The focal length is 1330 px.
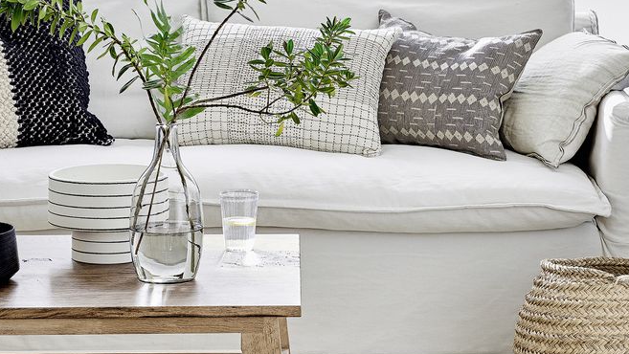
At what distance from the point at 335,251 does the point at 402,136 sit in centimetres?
45

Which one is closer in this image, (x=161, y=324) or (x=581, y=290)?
(x=161, y=324)

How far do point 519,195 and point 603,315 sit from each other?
438 mm

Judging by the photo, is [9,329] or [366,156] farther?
[366,156]

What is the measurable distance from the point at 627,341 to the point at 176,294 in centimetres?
104

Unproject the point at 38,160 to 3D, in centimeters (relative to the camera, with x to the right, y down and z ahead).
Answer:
(-67, -4, 322)

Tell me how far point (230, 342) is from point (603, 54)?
45.8 inches

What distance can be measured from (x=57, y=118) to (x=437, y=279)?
3.50 feet

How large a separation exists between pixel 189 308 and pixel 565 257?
1294 millimetres

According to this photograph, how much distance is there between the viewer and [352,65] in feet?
11.1

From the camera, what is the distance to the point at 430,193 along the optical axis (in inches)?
121

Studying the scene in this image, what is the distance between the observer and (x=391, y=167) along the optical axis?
3169mm

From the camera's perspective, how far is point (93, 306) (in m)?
2.14

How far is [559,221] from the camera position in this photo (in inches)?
123

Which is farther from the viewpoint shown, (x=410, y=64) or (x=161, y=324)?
(x=410, y=64)

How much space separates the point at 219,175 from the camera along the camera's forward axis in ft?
10.2

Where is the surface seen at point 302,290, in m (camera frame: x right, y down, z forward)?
(-0.03, 0.27, 3.18)

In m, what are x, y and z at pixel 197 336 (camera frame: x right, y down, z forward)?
(-0.27, 0.37, 3.09)

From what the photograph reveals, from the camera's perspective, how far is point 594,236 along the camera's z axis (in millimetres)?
3163

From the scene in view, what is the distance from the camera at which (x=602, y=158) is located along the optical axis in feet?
10.5

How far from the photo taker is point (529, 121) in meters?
3.33

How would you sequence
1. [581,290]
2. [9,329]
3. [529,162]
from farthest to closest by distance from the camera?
1. [529,162]
2. [581,290]
3. [9,329]

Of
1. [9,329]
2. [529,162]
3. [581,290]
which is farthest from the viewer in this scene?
[529,162]
